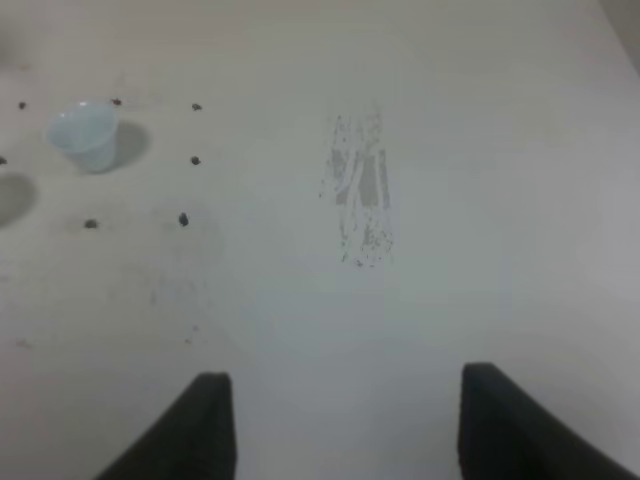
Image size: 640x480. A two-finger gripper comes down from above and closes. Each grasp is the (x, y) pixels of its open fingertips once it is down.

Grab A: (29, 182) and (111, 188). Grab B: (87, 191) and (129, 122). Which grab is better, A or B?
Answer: B

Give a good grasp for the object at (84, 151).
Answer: [[43, 168], [139, 135]]

